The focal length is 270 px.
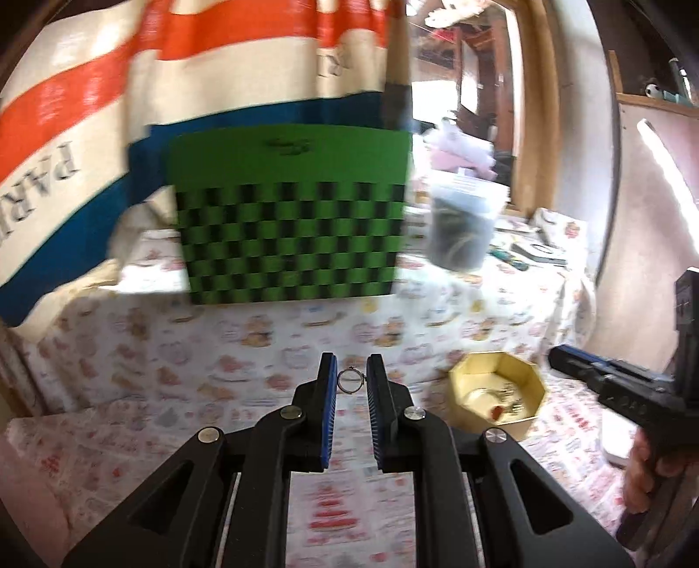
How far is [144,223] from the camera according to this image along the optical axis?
6.02 inches

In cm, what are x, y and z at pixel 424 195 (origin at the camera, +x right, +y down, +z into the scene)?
(11.1, -13.8, 35.9)

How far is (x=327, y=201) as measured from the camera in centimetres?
17.6

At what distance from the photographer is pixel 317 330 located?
0.253 m

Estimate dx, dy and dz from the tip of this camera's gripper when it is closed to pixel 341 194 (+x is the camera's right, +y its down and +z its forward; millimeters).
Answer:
(-4, -102, 45)

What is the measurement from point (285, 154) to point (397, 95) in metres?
0.128

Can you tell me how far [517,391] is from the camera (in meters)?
0.286

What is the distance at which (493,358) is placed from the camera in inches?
12.37

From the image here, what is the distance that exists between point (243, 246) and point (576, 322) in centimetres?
53.2

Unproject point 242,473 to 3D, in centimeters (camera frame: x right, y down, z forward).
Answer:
(-2.5, 4.3, 5.0)

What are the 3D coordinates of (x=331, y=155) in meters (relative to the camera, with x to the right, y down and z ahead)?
(-0.011, -0.090, 0.161)

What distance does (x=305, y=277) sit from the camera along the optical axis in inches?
7.96

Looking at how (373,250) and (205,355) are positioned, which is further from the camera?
(205,355)

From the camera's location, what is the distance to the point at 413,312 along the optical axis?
267 millimetres

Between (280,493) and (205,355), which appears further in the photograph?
(205,355)

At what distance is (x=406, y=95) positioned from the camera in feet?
0.620

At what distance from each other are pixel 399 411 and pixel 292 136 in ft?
0.536

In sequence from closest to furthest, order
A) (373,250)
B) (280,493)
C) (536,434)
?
1. (280,493)
2. (373,250)
3. (536,434)

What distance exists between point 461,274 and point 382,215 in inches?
5.29

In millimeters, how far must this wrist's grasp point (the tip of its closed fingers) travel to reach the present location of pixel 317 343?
135

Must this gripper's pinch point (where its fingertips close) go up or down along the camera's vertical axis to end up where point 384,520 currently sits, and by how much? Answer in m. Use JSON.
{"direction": "down", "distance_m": 0.156}

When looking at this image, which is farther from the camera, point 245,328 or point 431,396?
point 431,396

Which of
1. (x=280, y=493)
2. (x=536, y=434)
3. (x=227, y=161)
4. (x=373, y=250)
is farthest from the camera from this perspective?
(x=536, y=434)

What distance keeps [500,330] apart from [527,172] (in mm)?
318

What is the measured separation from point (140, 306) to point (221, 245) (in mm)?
123

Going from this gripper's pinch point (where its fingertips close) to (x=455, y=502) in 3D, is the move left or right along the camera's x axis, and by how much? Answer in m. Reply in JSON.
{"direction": "right", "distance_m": 0.023}

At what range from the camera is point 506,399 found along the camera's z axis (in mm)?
277
